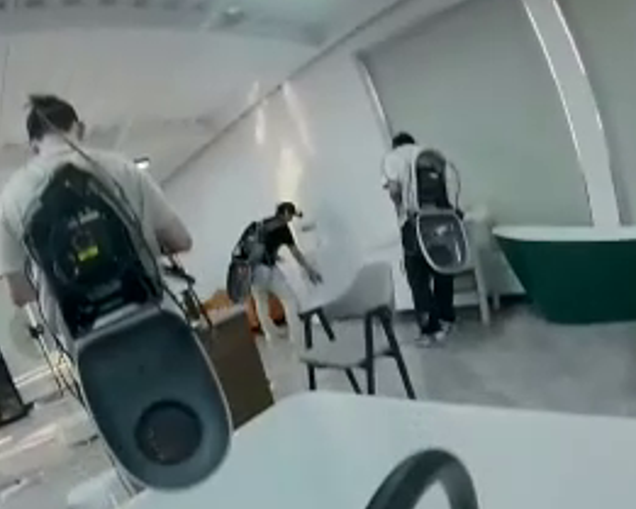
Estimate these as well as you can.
The photo places the faucet at x=405, y=498 at a depth of 19 cm.
The spot at x=322, y=493 sits 85 cm from the camera.
The actual distance between the spot at x=322, y=493 and the faucet at x=405, y=498 is close to 81 cm.
Between the spot at x=344, y=191 and the spot at x=166, y=42, the one that lies farther from the camera is the spot at x=344, y=191.
The distance from the camera to the spot at x=500, y=498 is 62 cm.
